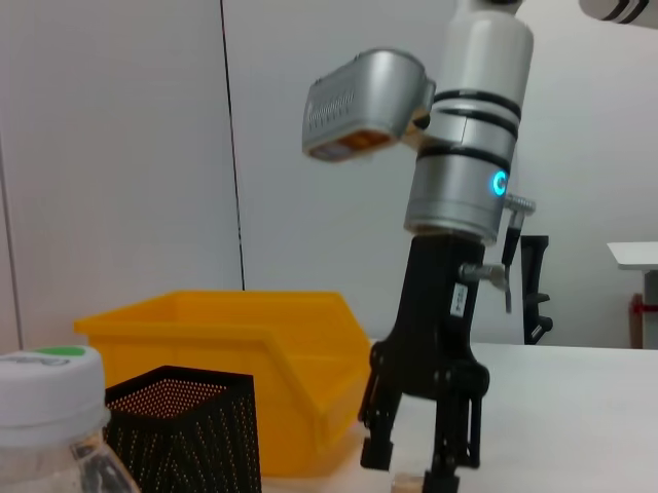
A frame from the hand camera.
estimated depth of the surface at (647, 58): 230.4 cm.
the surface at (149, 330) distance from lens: 49.4 cm.
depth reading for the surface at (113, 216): 68.5 cm.
